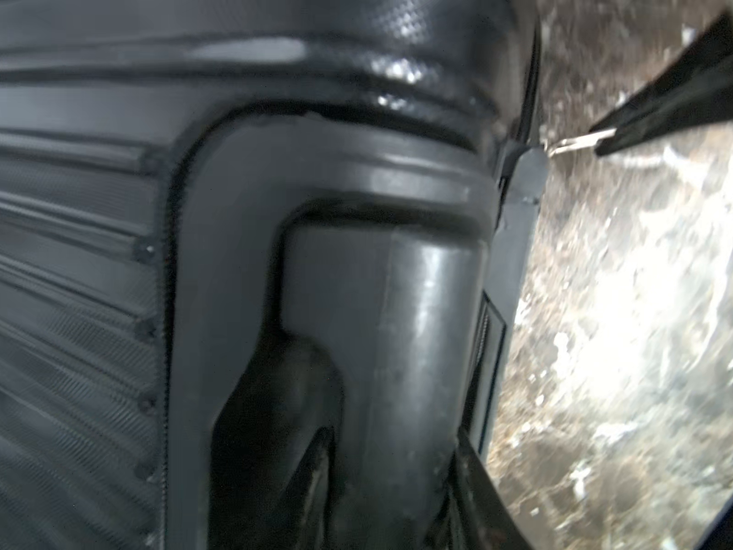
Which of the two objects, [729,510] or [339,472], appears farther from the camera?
[729,510]

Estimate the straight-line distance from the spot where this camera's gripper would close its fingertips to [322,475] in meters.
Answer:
0.025

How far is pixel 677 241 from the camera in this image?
207 mm

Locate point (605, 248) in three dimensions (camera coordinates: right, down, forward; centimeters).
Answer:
(18.3, -1.9, 22.4)

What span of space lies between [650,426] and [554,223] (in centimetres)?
16.5

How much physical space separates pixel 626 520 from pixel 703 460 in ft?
0.243

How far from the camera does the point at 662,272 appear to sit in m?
0.213

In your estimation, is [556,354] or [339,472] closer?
[339,472]

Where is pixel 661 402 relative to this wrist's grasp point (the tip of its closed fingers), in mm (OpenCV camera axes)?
(220, 43, 128)

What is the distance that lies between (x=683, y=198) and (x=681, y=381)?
0.126 metres

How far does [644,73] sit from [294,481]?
0.305 metres

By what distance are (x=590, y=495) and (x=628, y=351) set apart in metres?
0.121

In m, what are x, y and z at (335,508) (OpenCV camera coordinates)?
(-0.007, 0.054, 0.078)

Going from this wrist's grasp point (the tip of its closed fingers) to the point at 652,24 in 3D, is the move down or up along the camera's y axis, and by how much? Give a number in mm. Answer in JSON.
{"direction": "up", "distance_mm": 209}

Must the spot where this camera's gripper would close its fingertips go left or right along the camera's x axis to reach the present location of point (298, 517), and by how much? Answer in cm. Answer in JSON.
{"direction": "left", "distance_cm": 1.9}

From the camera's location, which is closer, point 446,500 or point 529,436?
point 446,500

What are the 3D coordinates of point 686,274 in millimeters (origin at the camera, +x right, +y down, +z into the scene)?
(230, 0, 208)

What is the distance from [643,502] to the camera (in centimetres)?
23.7

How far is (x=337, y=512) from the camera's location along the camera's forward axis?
3.05 inches

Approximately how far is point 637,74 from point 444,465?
27.8cm

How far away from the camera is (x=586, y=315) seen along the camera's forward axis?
0.771 feet

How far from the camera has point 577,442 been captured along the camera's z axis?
25.0cm

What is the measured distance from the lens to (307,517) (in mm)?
66

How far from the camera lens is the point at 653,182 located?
20.8 centimetres

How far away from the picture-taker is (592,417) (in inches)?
9.57
